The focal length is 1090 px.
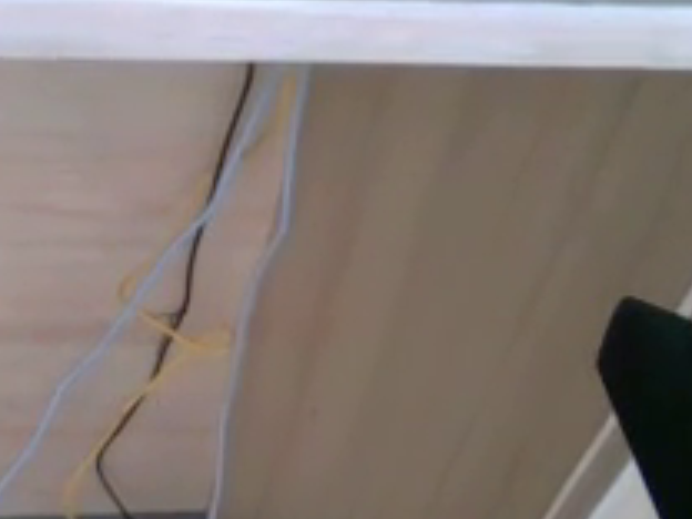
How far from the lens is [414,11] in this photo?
0.31 metres

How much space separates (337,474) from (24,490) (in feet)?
1.68

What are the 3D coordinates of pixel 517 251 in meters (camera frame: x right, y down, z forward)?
(0.076, -0.002, 0.550)

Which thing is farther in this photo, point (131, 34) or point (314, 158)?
point (314, 158)

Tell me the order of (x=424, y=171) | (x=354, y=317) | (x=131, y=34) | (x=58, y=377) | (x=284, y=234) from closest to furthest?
(x=131, y=34) < (x=424, y=171) < (x=354, y=317) < (x=284, y=234) < (x=58, y=377)

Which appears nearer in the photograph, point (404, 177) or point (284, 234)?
point (404, 177)

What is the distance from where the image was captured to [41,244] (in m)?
0.93

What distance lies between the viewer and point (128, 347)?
103.5 cm

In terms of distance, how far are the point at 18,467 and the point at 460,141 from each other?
2.336 ft

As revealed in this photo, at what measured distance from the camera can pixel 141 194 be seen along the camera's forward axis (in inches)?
35.97

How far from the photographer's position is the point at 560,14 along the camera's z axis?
0.33 metres

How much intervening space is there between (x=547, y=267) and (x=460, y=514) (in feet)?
0.51

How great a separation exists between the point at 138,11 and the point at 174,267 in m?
0.69

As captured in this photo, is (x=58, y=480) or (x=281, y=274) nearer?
(x=281, y=274)

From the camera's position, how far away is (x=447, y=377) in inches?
24.59

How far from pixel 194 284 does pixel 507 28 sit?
2.259ft

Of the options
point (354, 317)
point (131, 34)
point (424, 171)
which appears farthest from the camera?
point (354, 317)

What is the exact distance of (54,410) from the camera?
1077 millimetres

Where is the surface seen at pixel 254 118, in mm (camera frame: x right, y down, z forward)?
(-75, -107, 866)

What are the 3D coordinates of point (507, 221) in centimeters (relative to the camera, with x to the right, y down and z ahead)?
(7.3, -1.6, 56.2)

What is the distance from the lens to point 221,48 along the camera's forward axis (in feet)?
1.00

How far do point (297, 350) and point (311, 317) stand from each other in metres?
0.05

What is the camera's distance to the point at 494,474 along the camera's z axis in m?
0.57
